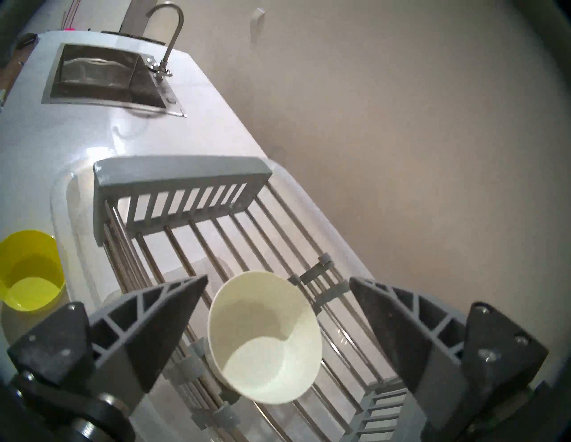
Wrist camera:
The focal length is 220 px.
Point (x=350, y=242) and point (x=252, y=300) differ in depth, and the closer of them is point (x=252, y=300).
The scene depth at the cream bowl at (x=266, y=340) is 211mm.
Relative to the camera, point (x=389, y=143) sits at a depth of 801mm.
In camera coordinates, point (x=476, y=278) has a depth of 674mm.
The real-world distance between point (x=252, y=300) and the cream bowl at (x=266, y=340) is approximately 42mm.
Of the two, point (x=248, y=97) and point (x=368, y=297), the farther is point (x=248, y=97).
The photo places point (x=154, y=46) at a depth of 972mm.
